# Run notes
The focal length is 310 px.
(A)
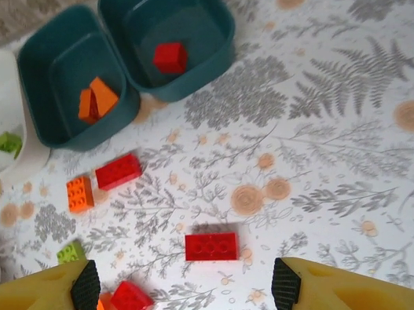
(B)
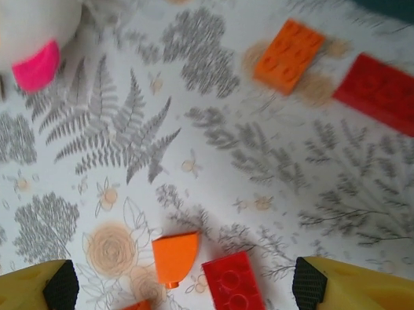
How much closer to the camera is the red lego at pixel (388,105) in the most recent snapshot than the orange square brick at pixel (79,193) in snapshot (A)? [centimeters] 24.9cm
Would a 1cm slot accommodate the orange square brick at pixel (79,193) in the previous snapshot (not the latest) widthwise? no
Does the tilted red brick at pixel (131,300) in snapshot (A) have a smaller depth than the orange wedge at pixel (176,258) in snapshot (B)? no
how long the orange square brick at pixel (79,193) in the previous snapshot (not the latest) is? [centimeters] about 5.2cm
